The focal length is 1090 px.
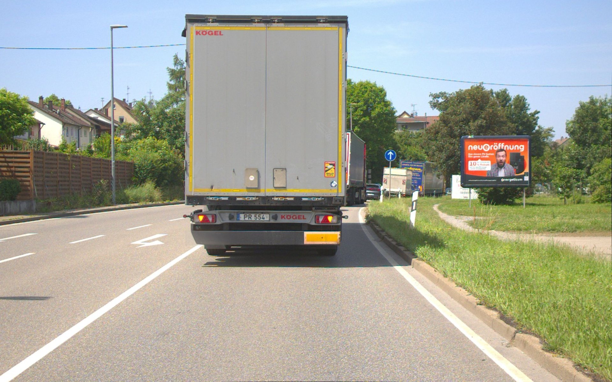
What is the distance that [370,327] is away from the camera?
35.3 ft

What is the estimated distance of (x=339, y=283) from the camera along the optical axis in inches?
597

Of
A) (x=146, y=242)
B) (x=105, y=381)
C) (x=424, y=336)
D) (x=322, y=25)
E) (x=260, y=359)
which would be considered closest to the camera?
(x=105, y=381)

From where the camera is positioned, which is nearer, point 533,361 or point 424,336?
point 533,361

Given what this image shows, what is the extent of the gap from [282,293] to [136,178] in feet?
137

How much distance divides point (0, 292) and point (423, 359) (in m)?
6.84

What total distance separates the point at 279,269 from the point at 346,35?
379cm

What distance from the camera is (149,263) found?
17870 mm

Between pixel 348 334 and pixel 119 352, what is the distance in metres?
2.27

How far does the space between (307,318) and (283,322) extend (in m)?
0.35

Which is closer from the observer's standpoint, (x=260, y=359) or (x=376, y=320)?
(x=260, y=359)

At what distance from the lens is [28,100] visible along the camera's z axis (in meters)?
36.0

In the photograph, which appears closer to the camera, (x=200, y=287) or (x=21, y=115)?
(x=200, y=287)

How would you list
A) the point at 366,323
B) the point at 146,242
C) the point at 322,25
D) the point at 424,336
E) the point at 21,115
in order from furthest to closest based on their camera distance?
the point at 21,115, the point at 146,242, the point at 322,25, the point at 366,323, the point at 424,336

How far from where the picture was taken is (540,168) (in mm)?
65276

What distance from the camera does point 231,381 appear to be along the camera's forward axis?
26.2ft

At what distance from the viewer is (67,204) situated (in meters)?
40.0

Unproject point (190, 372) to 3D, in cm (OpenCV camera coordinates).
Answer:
(-88, 142, 839)

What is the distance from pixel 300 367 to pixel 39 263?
34.3 feet

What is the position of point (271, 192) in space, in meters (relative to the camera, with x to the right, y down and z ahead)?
(-0.50, 0.08, 16.85)

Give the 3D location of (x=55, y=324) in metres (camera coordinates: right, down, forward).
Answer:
(-2.47, 1.36, 10.85)

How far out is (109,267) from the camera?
17.4 m

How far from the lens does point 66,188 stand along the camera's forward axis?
41.2 metres
